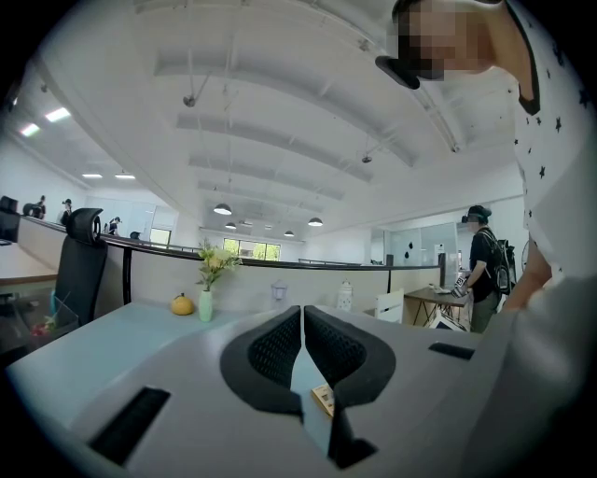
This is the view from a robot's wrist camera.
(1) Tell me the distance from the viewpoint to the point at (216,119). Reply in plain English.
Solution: The distance from the camera to the point at (216,119) is 89.1 inches.
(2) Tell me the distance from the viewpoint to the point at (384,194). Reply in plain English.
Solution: The distance from the camera to the point at (384,194) is 148.7 inches.
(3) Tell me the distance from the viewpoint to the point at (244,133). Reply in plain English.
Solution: The distance from the camera to the point at (244,133) is 104.3 inches.
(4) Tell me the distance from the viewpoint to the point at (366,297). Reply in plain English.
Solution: The distance from the camera to the point at (366,297) is 37.7 inches.
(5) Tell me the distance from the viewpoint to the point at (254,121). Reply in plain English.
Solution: The distance from the camera to the point at (254,121) is 95.9 inches.
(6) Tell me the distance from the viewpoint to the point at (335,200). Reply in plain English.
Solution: The distance from the camera to the point at (335,200) is 210.5 inches.
